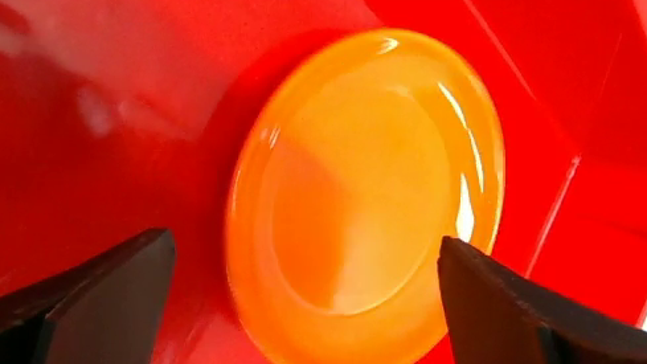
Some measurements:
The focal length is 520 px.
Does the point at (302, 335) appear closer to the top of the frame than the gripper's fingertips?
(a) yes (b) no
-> (b)
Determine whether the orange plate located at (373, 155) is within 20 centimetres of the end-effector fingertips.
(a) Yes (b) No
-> (a)
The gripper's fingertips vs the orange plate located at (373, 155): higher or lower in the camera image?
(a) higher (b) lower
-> (b)
